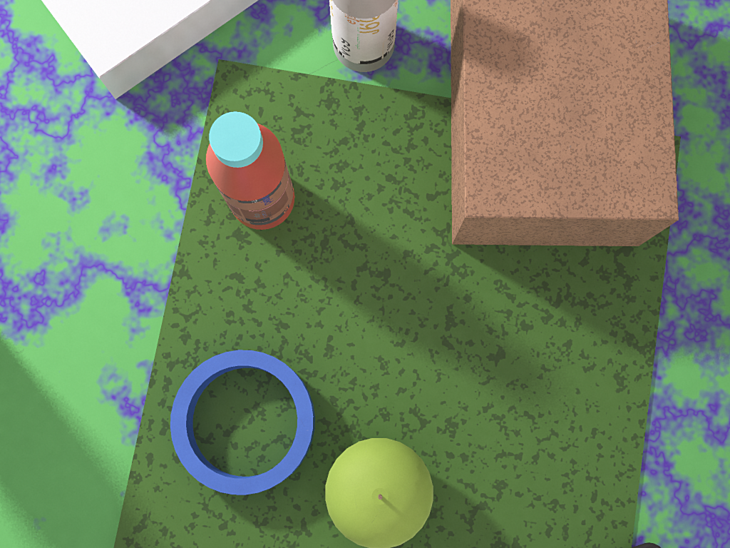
Question: Of the surface at (673, 9) and the box near (561, 122), which has the smaller depth?
Answer: The box near (561, 122)

Question: Looking at this photo, what's the depth of the surface at (223, 104)?
Answer: 26.4 inches

Question: How far away does the bottle near (249, 170) sit from the point where this was shot?
Answer: 21.2 inches

Question: What's the distance between the bottle near (249, 170) and the box near (561, 122)?
Answer: 8.0 inches

Question: distance from camera to the surface at (541, 220)?
Answer: 22.7 inches

Question: The surface at (497, 6): less than 15 inches from camera?
Answer: No

Question: Let me know the depth of the surface at (485, 1).
Answer: 23.4 inches

Question: Depth estimate for the surface at (317, 521), please.
Answer: 24.4 inches

